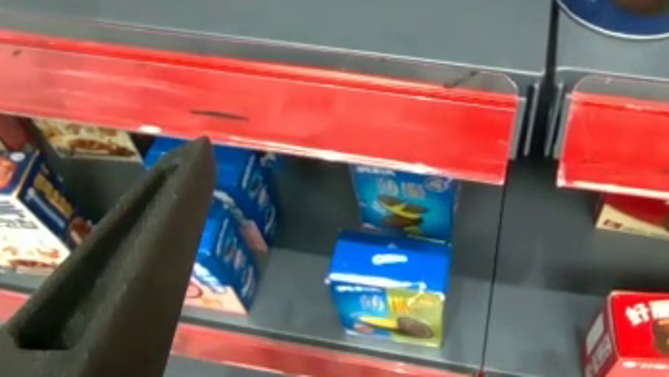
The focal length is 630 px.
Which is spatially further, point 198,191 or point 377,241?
point 377,241

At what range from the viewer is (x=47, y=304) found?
0.281 ft

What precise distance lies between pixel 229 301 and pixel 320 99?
0.398 m

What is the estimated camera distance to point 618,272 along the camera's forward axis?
1.952ft

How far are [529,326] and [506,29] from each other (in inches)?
15.85

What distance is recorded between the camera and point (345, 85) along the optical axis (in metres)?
0.263

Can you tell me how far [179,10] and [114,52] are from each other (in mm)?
34

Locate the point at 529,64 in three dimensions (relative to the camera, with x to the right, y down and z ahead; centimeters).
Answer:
(7.9, -5.0, 24.5)

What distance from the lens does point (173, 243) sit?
10.3 cm

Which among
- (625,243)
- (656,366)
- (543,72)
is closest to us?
(543,72)

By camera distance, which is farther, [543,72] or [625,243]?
[625,243]

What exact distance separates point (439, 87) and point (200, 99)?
10.6 cm

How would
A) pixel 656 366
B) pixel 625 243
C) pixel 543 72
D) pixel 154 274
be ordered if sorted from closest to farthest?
pixel 154 274, pixel 543 72, pixel 656 366, pixel 625 243

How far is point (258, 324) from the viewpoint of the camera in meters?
0.640

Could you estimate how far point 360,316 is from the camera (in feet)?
1.879

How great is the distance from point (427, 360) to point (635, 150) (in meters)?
0.394

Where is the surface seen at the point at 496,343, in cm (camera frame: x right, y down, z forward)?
(15.6, 14.8, 58.4)

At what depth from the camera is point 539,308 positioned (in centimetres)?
59.2

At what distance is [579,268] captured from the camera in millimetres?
604

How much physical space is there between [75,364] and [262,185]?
1.857 ft

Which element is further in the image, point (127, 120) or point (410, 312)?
point (410, 312)

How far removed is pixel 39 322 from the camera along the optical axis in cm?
8.4

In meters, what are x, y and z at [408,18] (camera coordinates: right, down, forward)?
(0.033, -0.074, 0.268)
